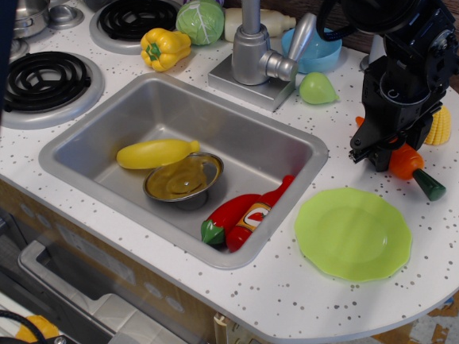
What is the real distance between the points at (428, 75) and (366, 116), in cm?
9.4
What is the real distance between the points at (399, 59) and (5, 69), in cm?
29.1
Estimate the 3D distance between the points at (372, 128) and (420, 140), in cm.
6.8
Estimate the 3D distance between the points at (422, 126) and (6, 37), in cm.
38.4
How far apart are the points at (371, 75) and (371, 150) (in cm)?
7.0
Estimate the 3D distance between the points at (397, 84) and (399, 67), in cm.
1.9
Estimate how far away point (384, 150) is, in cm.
43.0
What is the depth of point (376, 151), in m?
0.428
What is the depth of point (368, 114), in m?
0.432
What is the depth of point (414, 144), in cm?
47.3
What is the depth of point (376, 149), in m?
0.429
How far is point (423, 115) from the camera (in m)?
0.441
